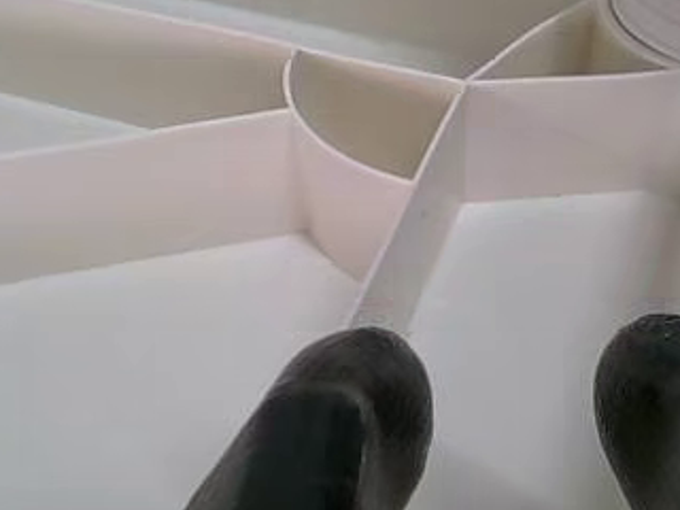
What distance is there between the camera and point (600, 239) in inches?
7.26

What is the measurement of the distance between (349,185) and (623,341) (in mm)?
83

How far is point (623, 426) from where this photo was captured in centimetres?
9.1

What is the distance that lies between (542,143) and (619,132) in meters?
0.017

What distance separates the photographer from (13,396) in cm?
16.8

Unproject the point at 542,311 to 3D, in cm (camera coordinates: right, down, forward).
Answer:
(4.2, 1.2, 17.4)

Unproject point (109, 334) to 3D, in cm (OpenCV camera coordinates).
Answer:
(-4.5, 1.6, 17.6)

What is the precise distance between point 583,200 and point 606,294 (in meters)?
0.027

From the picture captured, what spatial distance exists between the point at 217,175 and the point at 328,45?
0.074 meters

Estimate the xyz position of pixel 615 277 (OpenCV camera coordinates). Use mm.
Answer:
(58, 5, 177)

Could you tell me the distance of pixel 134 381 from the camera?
16.8cm

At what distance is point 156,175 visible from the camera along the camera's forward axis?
0.173 m

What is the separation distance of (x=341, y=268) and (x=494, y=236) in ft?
0.114

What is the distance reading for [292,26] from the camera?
9.40 inches

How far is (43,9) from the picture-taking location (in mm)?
206

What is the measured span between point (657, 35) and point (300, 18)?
10.0cm

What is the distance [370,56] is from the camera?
0.231 metres

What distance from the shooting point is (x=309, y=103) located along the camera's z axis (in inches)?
7.33
